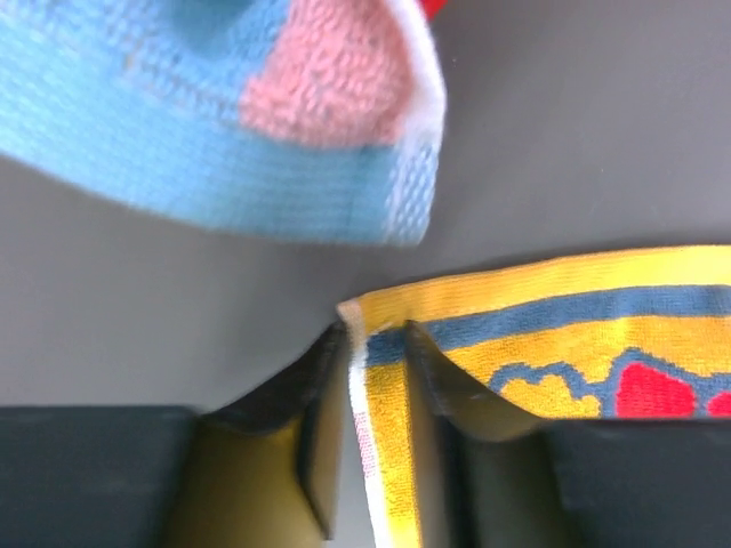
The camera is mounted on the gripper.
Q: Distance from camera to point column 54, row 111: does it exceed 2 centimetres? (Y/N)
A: Y
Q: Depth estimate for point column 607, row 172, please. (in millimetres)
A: Roughly 146 millimetres.
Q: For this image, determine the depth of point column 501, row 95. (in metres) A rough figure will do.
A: 0.14 metres or so.
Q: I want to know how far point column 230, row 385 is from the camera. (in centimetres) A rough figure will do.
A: About 15 centimetres from the camera.
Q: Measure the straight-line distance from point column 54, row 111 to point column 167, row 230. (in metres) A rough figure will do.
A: Around 0.09 metres.
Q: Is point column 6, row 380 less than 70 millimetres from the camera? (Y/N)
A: N
